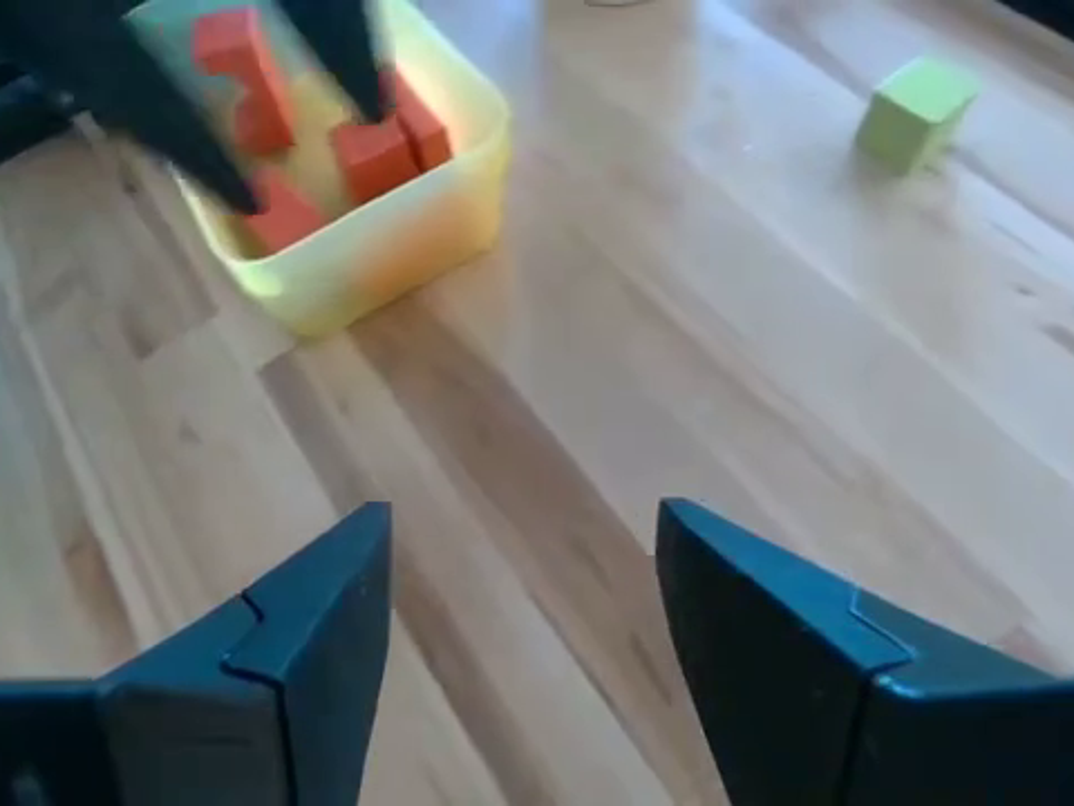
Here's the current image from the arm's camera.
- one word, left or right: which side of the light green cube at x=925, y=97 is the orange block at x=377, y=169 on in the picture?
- Left
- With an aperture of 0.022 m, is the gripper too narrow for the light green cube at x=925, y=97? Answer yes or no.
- Yes
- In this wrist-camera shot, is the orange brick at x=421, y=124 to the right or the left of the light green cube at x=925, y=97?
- Left
